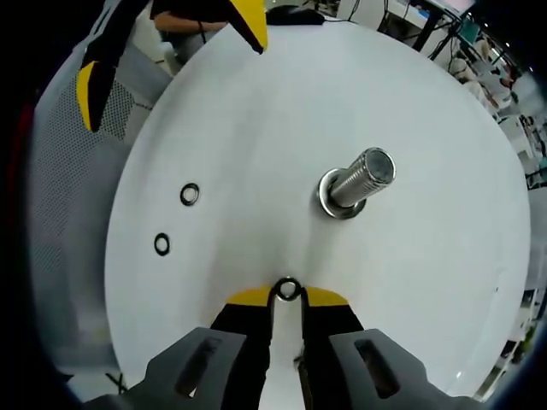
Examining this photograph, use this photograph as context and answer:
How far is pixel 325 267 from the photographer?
12.6cm

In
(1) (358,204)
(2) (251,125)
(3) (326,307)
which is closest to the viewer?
(3) (326,307)

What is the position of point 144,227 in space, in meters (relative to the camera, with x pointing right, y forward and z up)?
(-0.122, 0.132, -0.017)

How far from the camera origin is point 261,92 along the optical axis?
15.3 centimetres

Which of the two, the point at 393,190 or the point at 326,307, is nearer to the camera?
the point at 326,307

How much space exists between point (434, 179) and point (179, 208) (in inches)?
9.77

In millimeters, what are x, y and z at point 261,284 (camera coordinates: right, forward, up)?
(-13, 125, -55)

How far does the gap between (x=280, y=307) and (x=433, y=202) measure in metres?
0.174

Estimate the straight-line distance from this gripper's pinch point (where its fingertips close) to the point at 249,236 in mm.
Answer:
50

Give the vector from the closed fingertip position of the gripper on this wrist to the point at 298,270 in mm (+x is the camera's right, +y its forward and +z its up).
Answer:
(10, 1, 18)

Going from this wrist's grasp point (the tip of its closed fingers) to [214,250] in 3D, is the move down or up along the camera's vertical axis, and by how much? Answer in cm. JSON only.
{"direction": "up", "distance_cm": 3.1}

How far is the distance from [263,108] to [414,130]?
166 mm

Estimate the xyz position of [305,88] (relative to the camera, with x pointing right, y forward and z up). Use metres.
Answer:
(0.027, 0.154, 0.123)

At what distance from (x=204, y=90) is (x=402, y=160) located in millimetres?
219

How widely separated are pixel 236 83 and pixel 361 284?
0.741 ft

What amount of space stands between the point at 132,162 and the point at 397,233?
266mm

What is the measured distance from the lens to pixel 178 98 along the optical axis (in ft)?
0.510

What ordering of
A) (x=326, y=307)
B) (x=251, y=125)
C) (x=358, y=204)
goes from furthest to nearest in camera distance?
(x=251, y=125) > (x=358, y=204) > (x=326, y=307)

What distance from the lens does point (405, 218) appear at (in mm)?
132

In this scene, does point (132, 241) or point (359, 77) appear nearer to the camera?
point (132, 241)

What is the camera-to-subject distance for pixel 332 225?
13.1 centimetres

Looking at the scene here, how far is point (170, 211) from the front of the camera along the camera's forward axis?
0.134 m

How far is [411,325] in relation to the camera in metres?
0.114

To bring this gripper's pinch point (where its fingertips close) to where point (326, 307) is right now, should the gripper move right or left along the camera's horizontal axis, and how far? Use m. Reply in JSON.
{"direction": "right", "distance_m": 0.020}

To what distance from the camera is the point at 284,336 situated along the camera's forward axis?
0.384 feet

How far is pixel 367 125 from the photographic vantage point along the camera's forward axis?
14.7 centimetres

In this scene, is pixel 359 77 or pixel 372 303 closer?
pixel 372 303
